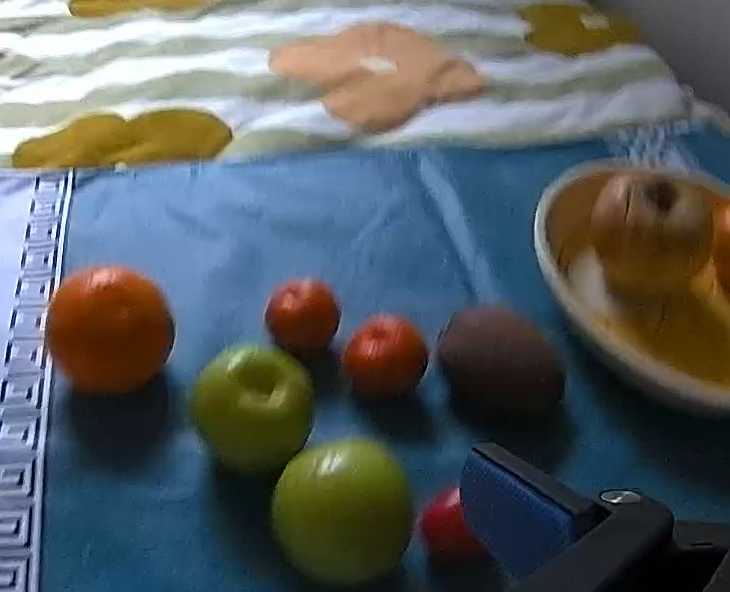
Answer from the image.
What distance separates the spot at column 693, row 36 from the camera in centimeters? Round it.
123cm

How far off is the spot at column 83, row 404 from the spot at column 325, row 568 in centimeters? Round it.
15cm

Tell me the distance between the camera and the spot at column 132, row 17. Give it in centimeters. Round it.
108cm

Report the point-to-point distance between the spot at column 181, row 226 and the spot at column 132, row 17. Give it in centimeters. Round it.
80cm

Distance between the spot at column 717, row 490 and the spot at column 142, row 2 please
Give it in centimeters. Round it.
111cm

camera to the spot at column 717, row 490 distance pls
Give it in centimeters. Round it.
34cm

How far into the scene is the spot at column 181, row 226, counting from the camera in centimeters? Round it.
44cm

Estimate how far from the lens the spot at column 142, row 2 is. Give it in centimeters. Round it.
112cm

